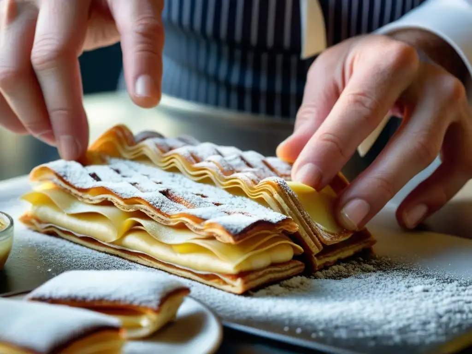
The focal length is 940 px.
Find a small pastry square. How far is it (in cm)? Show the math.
Position in the image: (118, 296)
Endpoints: (33, 290), (180, 304)
Span in pixels = √((180 - 33)² + (304 - 290)²) = 148 px
Real span ≈ 6.2 cm
Distance from the camera = focal length × real span / span in pixels = 940 × 6.2 / 148 = 39.4 cm
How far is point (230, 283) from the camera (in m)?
0.451
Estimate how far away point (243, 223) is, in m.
0.445
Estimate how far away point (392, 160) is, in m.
0.533
